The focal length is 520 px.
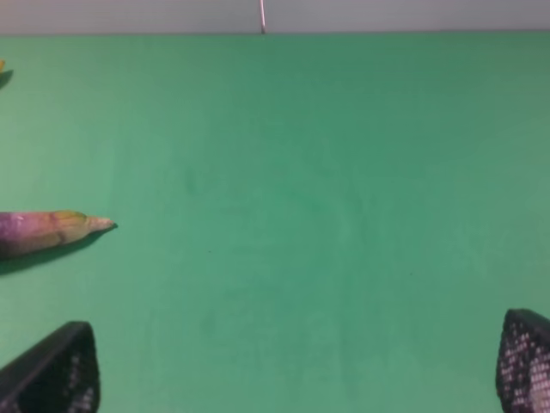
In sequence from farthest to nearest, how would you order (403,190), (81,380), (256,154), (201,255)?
1. (256,154)
2. (403,190)
3. (201,255)
4. (81,380)

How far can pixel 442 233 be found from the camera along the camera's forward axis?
0.449 metres

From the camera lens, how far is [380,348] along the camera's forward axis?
385 mm

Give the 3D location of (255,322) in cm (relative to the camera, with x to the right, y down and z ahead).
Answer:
(-1.6, 8.8, 40.1)

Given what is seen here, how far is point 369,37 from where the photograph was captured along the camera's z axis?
0.652 metres

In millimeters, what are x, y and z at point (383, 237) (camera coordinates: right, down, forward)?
(92, 26, 447)

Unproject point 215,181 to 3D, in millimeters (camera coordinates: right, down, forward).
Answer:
(-58, -24, 499)

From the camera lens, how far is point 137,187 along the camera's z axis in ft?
1.636

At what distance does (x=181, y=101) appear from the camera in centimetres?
58.1

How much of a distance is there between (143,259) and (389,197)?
224mm

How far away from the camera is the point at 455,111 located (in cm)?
55.4

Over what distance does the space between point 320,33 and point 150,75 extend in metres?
0.216

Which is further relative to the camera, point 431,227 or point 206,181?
point 206,181

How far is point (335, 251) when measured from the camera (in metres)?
0.440

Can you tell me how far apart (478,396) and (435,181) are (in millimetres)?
199

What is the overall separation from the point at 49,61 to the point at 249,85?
0.825 feet

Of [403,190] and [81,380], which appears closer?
[81,380]

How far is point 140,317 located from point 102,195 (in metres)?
0.141

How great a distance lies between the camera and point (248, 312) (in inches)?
16.02

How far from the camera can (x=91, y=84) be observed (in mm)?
608

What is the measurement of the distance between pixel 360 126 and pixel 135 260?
0.859 ft

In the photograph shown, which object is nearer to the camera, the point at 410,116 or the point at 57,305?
the point at 57,305

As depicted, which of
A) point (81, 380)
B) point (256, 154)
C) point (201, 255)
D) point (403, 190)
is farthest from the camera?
point (256, 154)
